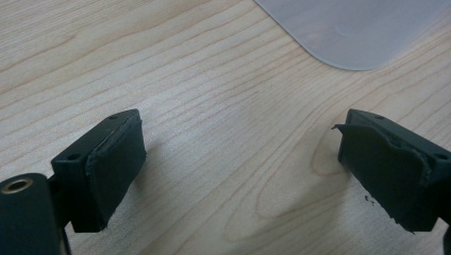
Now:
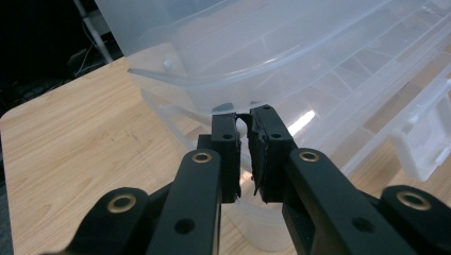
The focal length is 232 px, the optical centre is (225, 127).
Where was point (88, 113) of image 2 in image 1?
out of view
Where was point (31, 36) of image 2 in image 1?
out of view
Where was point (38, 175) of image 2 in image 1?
out of view
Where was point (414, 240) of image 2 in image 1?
on the gripper
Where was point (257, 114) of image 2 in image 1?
on the gripper
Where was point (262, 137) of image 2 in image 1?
on the gripper
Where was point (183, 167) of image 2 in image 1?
on the gripper
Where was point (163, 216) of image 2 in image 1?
on the gripper
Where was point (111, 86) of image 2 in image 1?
out of view
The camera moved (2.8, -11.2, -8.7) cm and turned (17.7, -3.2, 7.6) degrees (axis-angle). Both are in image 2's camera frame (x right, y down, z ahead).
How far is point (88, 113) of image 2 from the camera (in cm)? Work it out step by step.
In image 1: out of view, so can't triangulate
Depth ≈ 36.2 cm
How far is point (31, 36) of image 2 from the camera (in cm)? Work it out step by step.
In image 1: out of view, so can't triangulate
Depth ≈ 131.3 cm
